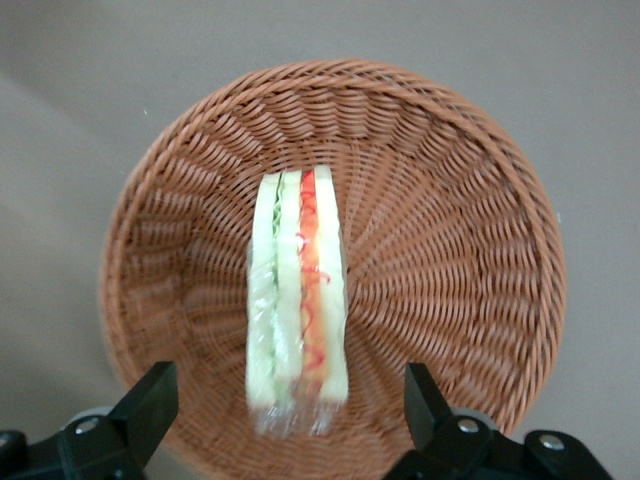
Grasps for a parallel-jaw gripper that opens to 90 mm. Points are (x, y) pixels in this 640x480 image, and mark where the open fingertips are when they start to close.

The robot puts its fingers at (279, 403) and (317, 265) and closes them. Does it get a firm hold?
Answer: No

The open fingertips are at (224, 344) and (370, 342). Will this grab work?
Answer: Yes

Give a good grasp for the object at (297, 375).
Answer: [[224, 334], [371, 337]]

